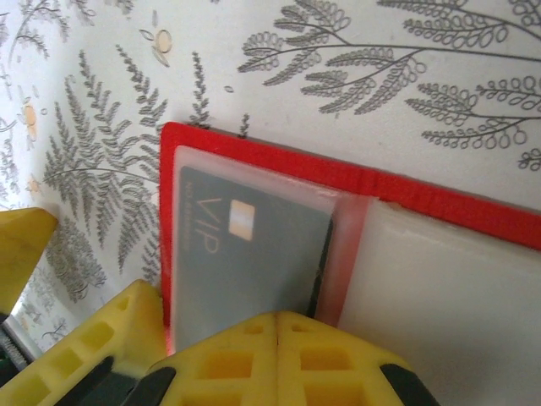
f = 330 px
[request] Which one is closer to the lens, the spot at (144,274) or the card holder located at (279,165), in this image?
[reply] Between the spot at (144,274) and the card holder located at (279,165), the one closer to the camera is the card holder located at (279,165).
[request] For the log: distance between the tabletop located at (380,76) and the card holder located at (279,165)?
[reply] The segment joining the tabletop located at (380,76) and the card holder located at (279,165) has a length of 3.3 cm.
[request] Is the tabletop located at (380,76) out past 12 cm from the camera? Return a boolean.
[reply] False
